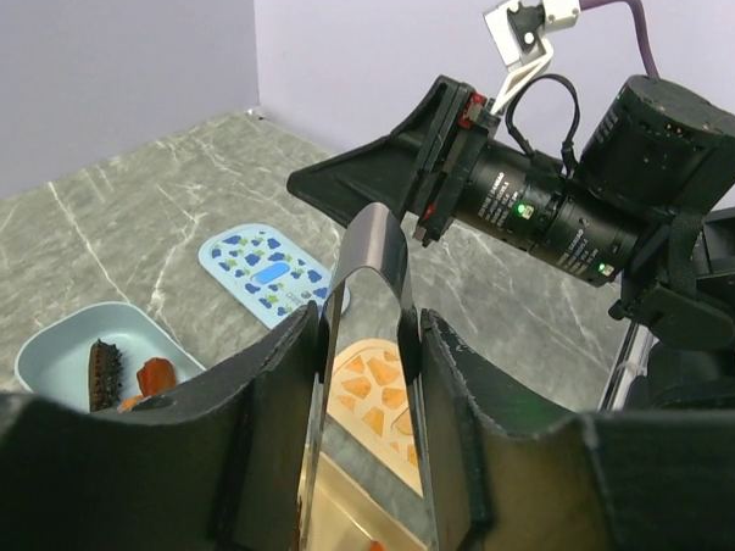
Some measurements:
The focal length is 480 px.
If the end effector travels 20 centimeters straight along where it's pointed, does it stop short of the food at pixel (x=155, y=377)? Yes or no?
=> No
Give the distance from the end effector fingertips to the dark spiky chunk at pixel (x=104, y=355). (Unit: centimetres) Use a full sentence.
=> The dark spiky chunk at pixel (x=104, y=355) sits 35.4 centimeters from the gripper's fingertips.
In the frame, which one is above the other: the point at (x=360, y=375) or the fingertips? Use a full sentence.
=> The fingertips appear above the point at (x=360, y=375) in the frame.
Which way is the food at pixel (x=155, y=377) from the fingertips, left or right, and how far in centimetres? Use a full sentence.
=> The sideways correction needed to align the end effector with the food at pixel (x=155, y=377) is 18.7 centimeters to the left.
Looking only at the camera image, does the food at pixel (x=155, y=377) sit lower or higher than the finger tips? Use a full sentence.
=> The food at pixel (x=155, y=377) is lower in the camera image.
